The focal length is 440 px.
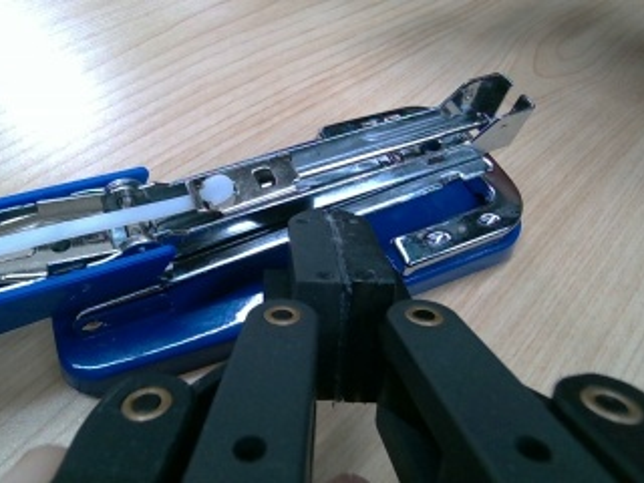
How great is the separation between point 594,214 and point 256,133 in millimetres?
120

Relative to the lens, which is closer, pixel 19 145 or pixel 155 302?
pixel 155 302

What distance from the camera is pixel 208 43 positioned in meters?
0.182

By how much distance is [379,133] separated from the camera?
0.384 feet

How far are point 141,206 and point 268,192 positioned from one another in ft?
0.093

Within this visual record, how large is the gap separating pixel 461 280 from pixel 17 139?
0.151 metres

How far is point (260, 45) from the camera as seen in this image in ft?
0.610

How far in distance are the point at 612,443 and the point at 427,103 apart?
15.0cm

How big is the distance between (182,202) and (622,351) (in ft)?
0.410

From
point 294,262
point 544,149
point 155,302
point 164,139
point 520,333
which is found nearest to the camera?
point 294,262

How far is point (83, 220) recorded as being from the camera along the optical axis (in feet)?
0.288

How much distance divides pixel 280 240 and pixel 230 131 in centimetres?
6.6

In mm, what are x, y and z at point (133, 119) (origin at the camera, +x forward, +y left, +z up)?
(151, 67, 44)

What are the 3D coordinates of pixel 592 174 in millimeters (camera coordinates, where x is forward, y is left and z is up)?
(168, -98, 25)

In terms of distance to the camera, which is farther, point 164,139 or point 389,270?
point 164,139

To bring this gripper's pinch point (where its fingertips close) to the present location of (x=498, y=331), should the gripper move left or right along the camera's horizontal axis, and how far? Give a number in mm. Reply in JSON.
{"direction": "right", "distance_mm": 49}

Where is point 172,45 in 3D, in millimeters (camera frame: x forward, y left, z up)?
(178, 63, 83)

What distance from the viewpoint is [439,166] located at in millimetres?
124

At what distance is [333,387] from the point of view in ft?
0.255

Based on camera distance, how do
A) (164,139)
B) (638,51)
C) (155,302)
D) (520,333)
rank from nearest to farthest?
(155,302) < (520,333) < (164,139) < (638,51)

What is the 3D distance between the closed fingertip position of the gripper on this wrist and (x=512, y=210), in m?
0.059

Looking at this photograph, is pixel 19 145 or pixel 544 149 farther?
pixel 544 149

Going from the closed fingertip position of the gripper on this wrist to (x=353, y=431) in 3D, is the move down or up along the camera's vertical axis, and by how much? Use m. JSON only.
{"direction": "down", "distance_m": 0.037}

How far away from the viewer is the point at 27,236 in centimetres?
8.3

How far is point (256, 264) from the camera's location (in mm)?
106

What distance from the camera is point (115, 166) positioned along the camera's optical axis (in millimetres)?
138

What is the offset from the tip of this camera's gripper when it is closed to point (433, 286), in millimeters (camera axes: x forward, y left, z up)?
(14, -33, -5)
